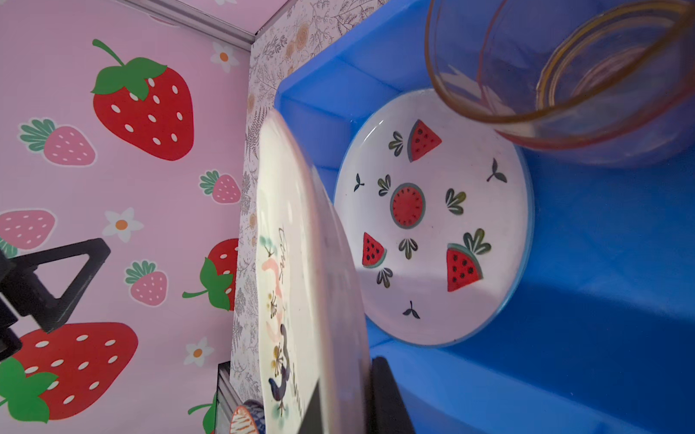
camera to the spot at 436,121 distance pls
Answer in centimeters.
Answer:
24.3 centimeters
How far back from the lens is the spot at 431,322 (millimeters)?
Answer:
237 millimeters
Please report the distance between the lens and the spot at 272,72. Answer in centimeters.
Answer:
55.2 centimeters
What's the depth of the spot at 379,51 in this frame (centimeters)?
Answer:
21.1 centimeters
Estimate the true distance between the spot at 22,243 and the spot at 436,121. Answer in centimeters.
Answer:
68.2 centimeters
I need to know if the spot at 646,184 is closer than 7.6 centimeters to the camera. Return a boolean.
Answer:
false
